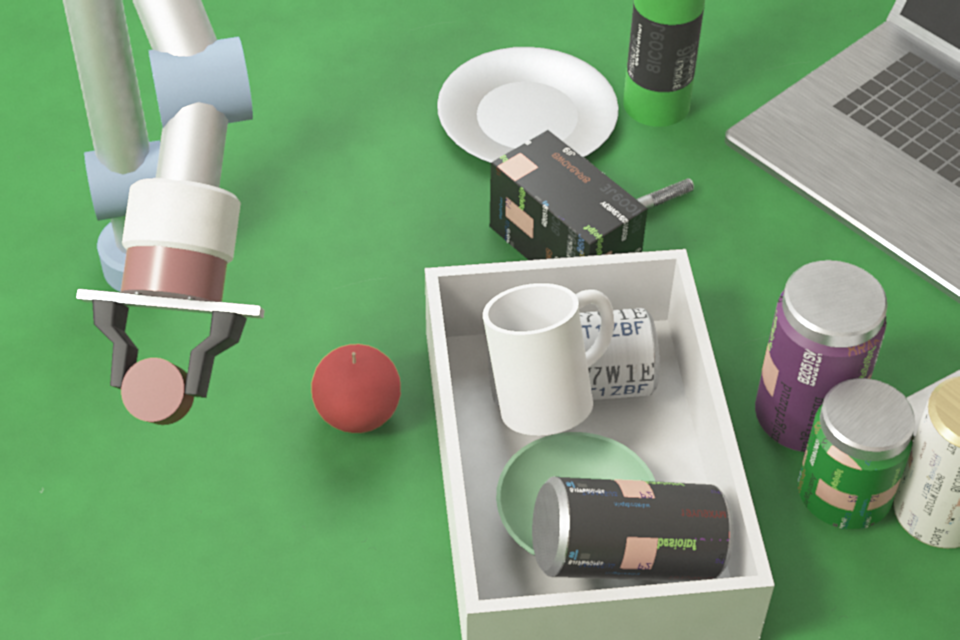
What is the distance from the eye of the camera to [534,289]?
1162mm

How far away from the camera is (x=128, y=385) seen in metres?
1.015

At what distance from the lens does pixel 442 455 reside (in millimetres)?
1199

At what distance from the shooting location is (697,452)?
1.222m

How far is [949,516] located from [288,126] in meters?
0.662

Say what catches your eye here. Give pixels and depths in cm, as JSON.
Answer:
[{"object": "plate", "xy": [526, 102], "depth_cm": 147.3}, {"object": "jar", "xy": [856, 453], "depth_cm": 111.5}]

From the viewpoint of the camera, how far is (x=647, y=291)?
1.278m

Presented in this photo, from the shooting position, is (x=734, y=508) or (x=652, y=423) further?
(x=652, y=423)

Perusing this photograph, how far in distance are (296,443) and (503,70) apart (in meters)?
0.443

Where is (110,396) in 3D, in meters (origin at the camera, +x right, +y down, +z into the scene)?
(-0.282, 0.058, 1.254)

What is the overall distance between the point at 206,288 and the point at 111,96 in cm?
25.8

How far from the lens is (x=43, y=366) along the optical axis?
127.3 centimetres

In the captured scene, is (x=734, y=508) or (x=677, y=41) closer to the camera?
(x=734, y=508)

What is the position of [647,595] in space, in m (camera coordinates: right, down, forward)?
(0.108, 0.177, 1.058)

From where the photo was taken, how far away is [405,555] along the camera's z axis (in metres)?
1.164

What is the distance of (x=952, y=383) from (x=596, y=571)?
0.905 feet

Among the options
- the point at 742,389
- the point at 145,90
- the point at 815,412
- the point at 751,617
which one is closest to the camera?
the point at 751,617

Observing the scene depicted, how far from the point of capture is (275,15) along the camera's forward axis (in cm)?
155.5
